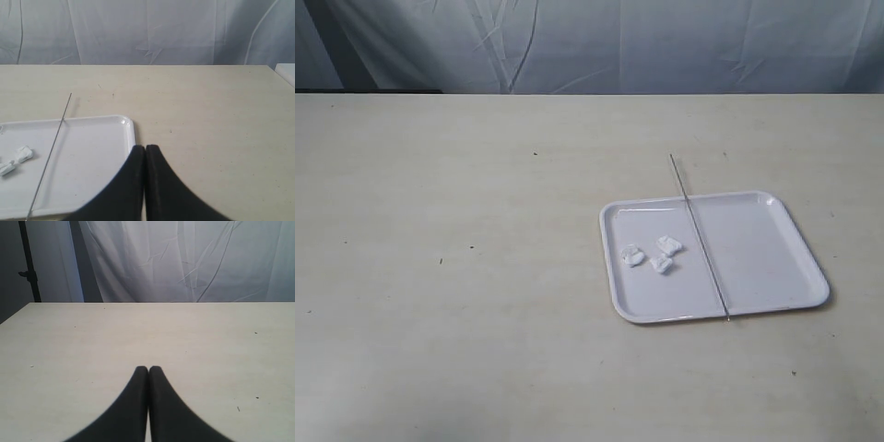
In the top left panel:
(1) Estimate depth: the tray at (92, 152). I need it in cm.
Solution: 36.8 cm
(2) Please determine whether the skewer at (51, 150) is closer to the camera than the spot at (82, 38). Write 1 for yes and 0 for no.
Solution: 1
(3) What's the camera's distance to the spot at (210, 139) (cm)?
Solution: 39.6 cm
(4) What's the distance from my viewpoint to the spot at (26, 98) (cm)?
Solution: 51.2 cm
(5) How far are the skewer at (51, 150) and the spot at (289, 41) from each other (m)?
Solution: 0.764 m
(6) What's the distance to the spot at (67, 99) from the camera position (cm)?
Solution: 50.8 cm
